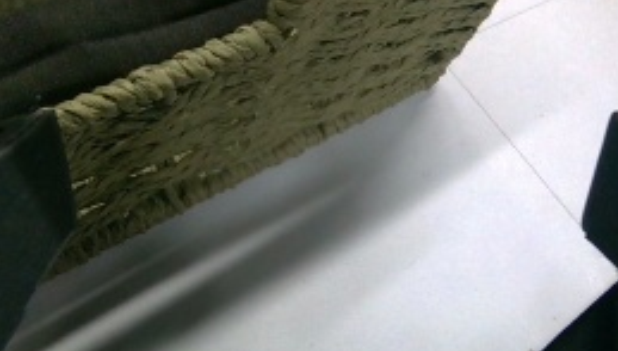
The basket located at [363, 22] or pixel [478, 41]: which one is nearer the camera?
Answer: The basket located at [363, 22].
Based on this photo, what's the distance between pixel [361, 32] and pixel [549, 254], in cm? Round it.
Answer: 11 centimeters.
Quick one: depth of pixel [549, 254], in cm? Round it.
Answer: 18 centimeters.
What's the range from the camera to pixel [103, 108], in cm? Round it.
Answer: 9 centimeters.
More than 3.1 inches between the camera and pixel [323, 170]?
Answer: Yes.
